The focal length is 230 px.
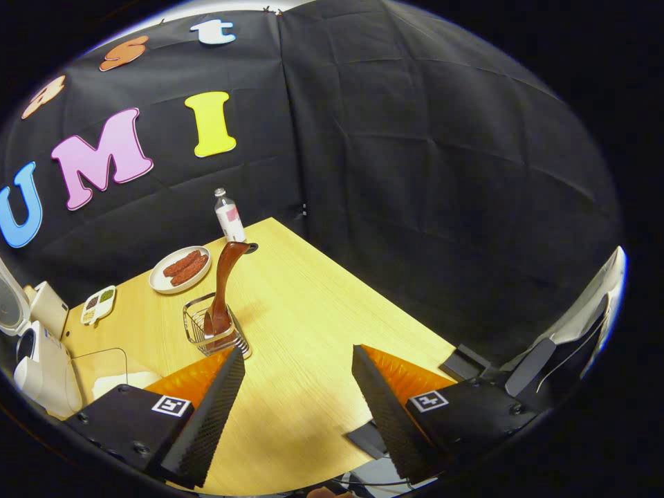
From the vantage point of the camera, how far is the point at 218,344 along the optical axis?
0.876 ft

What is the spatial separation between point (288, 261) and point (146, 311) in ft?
1.361

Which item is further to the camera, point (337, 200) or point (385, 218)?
point (337, 200)

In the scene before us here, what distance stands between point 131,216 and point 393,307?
2.791 ft

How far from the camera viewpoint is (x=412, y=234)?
0.751m

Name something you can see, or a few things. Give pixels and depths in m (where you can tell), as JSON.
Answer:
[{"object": "yellow table", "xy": [308, 325], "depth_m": 0.369}, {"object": "wire chopstick holder", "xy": [212, 342]}, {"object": "wooden spoon", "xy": [223, 283], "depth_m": 0.282}, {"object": "small bottle", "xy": [228, 216], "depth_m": 0.566}, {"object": "toaster", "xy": [46, 308]}, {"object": "cooker", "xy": [48, 370]}]

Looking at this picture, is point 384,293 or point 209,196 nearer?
point 209,196

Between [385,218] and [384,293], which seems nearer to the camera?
[385,218]

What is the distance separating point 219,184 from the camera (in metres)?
0.732

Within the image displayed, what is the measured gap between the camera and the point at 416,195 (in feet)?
2.210

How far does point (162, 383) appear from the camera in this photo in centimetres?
6.6

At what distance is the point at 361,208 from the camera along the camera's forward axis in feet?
2.777

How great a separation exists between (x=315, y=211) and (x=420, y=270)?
559 mm

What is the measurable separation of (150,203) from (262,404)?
0.768m

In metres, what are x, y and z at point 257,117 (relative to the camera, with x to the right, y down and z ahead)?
(-0.275, -0.618, 0.718)

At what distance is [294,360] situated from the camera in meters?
0.307

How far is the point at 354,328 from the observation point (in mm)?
358

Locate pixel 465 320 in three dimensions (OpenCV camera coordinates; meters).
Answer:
(0.540, 0.306, 0.717)
